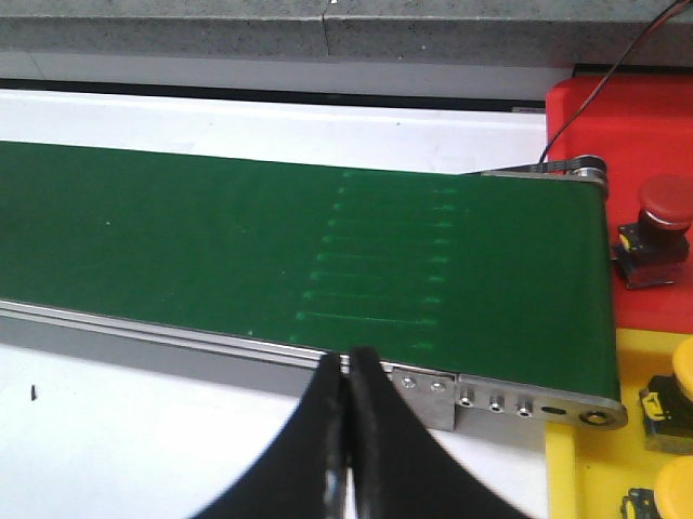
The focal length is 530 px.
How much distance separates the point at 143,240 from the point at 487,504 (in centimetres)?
33.9

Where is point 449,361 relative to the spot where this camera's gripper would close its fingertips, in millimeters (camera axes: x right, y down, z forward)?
(52, 28, 161)

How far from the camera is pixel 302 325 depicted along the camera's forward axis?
303 mm

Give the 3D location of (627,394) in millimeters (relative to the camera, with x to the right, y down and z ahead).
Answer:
(168, 87, 319)

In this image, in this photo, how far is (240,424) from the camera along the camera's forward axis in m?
0.345

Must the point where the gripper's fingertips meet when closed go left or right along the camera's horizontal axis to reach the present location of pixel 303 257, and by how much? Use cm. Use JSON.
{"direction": "left", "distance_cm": 2.8}

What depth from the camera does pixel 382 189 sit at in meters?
0.364

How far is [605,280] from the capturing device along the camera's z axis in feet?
0.981

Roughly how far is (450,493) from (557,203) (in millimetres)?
302

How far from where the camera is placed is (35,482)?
13.25 inches

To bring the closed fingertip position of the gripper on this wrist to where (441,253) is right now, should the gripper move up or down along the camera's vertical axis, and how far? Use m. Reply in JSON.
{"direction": "up", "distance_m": 0.028}

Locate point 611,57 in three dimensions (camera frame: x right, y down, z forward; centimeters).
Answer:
(21.9, -15.5, 43.9)

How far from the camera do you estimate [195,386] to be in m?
0.366

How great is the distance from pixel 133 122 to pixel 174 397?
0.338 metres

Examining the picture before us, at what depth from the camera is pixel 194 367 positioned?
0.376 meters

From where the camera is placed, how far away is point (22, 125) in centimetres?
60.1

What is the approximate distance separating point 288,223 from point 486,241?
0.128 metres

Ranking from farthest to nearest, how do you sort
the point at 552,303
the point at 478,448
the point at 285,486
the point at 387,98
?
the point at 387,98, the point at 478,448, the point at 552,303, the point at 285,486

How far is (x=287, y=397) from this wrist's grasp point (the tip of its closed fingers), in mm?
249

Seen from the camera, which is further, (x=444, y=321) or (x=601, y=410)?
(x=444, y=321)

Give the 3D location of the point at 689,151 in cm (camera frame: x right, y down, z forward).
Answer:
(28.5, -7.9, 44.4)

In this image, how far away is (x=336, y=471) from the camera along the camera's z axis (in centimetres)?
7.2

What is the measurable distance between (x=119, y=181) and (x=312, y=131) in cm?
19.6

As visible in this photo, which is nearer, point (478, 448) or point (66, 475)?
point (478, 448)

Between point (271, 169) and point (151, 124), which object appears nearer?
point (271, 169)

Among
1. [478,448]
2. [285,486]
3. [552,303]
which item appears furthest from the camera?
[478,448]

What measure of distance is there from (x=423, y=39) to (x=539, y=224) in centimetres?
22.2
